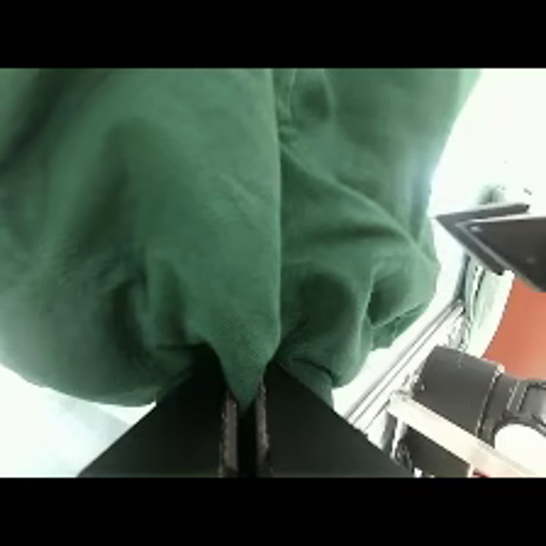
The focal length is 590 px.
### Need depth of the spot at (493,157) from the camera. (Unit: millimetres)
692

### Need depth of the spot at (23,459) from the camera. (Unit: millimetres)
197

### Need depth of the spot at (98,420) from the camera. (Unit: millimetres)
223

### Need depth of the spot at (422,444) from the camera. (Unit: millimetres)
662

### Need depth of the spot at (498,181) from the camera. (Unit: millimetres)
753

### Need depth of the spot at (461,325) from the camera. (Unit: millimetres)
786

